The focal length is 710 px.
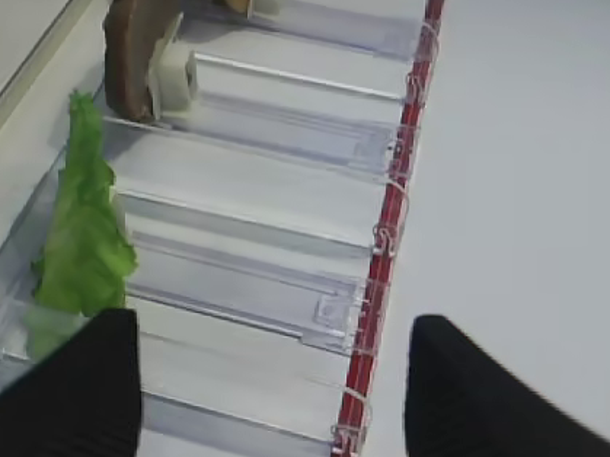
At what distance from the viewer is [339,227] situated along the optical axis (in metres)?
0.380

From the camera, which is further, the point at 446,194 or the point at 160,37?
the point at 446,194

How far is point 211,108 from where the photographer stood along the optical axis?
42.6cm

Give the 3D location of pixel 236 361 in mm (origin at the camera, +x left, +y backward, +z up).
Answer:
(32, -331, -62)

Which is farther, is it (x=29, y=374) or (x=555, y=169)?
(x=555, y=169)

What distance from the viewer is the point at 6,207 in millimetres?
373

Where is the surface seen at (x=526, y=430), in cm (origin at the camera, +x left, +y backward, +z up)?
(-2.5, -8.3, -2.3)

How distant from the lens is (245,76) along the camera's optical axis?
44.5cm

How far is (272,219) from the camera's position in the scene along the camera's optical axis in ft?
1.248

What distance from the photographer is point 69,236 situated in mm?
288

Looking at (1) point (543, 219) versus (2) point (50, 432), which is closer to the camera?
(2) point (50, 432)

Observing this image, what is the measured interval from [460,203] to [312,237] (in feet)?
0.286

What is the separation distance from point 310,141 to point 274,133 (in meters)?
0.022

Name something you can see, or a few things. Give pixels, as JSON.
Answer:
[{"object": "clear rack", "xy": [294, 181]}]

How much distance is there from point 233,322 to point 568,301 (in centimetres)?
16.7

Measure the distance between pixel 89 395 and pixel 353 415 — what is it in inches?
9.44

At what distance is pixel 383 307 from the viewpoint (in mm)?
353

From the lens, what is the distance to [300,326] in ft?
1.126
